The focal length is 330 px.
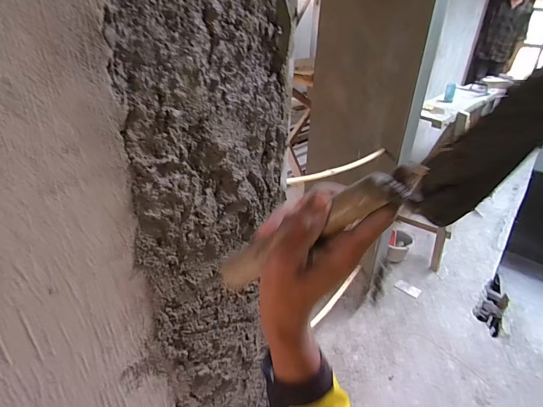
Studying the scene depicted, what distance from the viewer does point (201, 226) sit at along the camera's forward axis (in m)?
0.66

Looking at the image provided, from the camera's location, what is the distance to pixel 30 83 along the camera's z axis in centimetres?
39.7

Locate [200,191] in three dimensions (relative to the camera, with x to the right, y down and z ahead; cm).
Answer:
(-12.8, -2.3, 62.9)

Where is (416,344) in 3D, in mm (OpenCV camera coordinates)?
(812, 783, 1773)

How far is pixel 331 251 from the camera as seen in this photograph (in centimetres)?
25.7

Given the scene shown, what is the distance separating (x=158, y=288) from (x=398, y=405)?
141.1cm

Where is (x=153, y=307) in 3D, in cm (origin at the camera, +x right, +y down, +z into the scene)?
(-21.9, 19.6, 65.1)

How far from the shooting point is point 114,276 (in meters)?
0.56

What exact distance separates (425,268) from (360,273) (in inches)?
26.61

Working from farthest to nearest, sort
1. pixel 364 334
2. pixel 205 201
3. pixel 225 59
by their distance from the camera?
1. pixel 364 334
2. pixel 205 201
3. pixel 225 59

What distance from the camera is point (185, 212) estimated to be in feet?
2.01

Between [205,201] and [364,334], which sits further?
[364,334]

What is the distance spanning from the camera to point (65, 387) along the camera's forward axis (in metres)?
0.58

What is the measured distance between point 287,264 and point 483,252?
8.443ft

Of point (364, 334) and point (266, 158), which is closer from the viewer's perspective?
point (266, 158)

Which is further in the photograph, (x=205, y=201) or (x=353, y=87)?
(x=353, y=87)

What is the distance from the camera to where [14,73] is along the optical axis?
1.264ft

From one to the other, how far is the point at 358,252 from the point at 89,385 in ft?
1.95

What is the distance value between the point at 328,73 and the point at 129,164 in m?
1.20

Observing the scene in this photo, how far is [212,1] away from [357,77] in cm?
100.3

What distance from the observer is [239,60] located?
59.3 centimetres

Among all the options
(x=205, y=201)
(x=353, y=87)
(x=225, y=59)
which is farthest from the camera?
(x=353, y=87)

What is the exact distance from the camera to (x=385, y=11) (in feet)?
3.89
